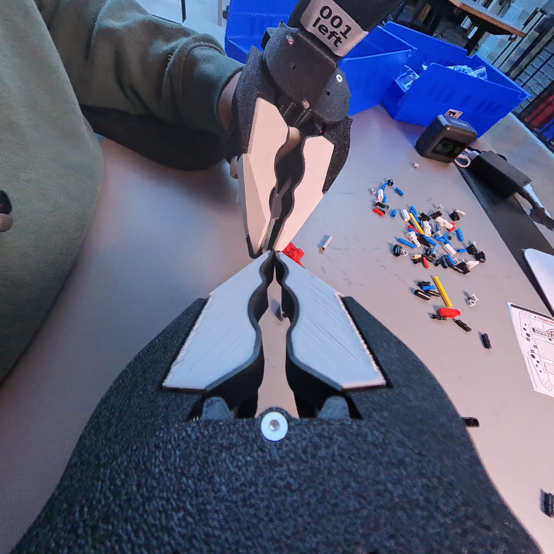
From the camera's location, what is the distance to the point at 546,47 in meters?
3.41

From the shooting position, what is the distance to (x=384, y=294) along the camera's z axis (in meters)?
0.25

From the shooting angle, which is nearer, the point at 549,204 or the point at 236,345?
the point at 236,345

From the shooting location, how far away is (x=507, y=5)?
3.78 metres

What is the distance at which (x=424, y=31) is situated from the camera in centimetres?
249.8

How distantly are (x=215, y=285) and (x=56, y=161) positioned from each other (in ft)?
0.50

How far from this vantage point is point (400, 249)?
0.29 m

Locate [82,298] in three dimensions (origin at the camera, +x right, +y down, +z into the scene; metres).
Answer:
(-0.148, 0.016, 0.177)

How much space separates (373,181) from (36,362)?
425mm

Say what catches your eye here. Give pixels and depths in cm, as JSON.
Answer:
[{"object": "wooden table", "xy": [491, 21], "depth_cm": 211.0}, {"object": "grey counter", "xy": [374, 299], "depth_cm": 24.7}]

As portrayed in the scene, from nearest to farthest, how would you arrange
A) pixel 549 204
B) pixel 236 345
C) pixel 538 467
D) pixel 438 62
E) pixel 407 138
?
pixel 236 345, pixel 538 467, pixel 407 138, pixel 438 62, pixel 549 204

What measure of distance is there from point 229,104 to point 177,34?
0.326 ft

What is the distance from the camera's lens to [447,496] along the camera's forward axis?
0.138ft

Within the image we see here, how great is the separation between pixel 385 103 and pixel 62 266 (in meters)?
0.65

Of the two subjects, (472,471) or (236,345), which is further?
(236,345)

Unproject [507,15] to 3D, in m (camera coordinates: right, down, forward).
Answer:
(3.770, -4.279, 3.799)

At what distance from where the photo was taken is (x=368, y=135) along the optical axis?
1.438ft

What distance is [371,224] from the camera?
0.31 metres
